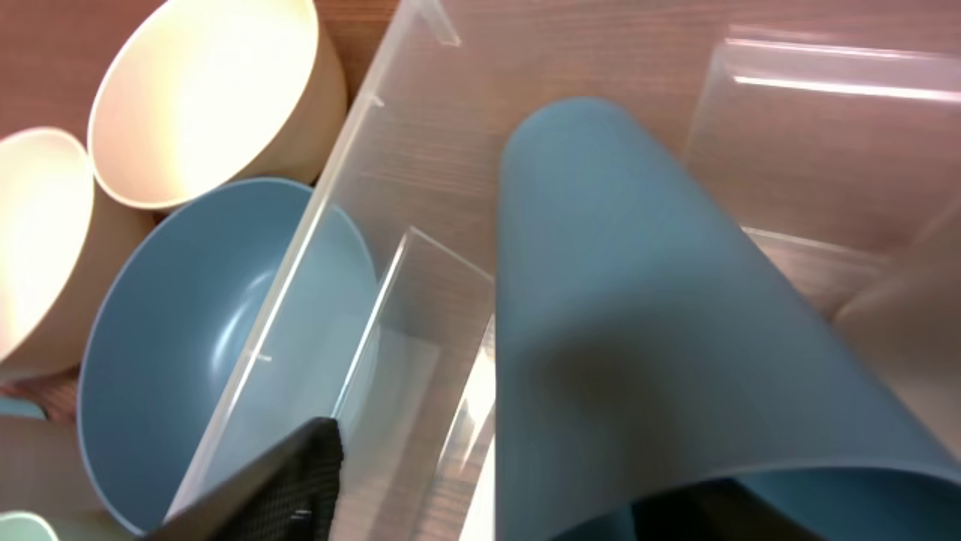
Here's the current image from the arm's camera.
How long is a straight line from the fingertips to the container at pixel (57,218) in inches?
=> 17.2
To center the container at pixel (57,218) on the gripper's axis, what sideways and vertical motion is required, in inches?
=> left: 12.9, down: 1.9
